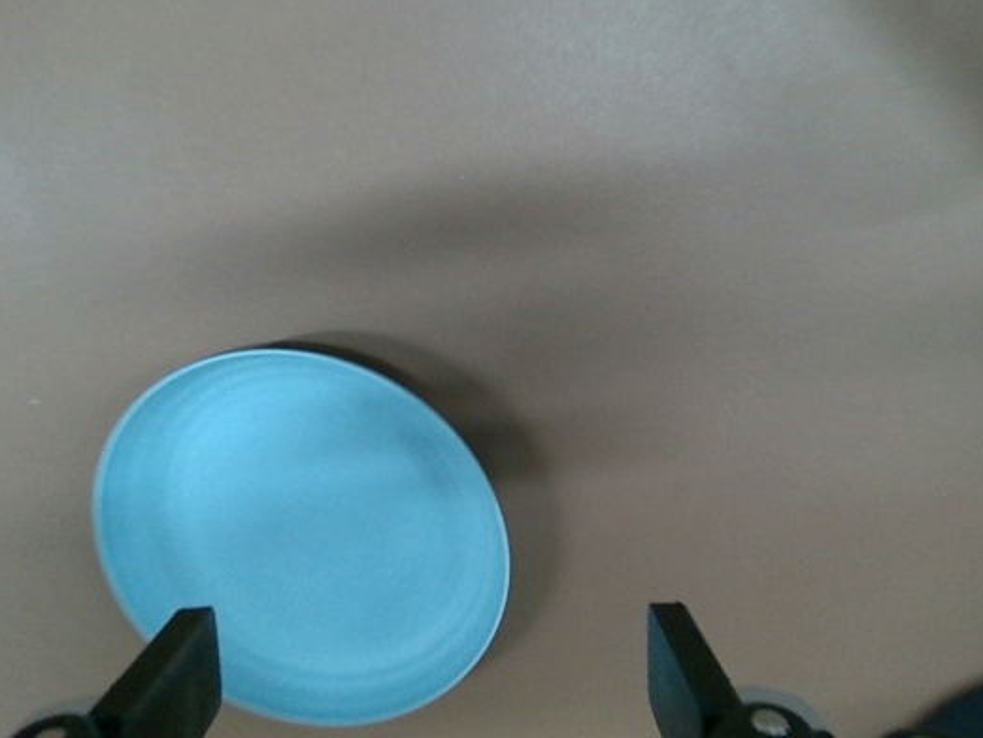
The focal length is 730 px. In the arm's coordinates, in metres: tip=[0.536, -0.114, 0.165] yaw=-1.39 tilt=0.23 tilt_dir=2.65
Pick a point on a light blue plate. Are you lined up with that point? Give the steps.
Light blue plate: pixel (280, 487)
Where the gripper would land: (510, 372)
Gap right in the picture ~ -0.112 m
Gap up in the picture ~ -0.063 m
Picture right, in the arm's axes = (cos(yaw), sin(yaw)) = (cos(-1.39), sin(-1.39)) = (0.180, -0.984)
Picture up, in the arm's axes = (-sin(yaw), cos(yaw)) = (0.984, 0.180)
Move = gap right * picture right + gap up * picture up = -0.112 * (0.180, -0.984) + (-0.063) * (0.984, 0.180) = (-0.082, 0.099) m
Goal = tip + move = (0.536, -0.114) + (-0.082, 0.099) = (0.454, -0.015) m
Length of the move = sqrt((-0.082)**2 + 0.099**2) = 0.129 m
Lined up (within 0.02 m)? 0.129 >= 0.02, so no
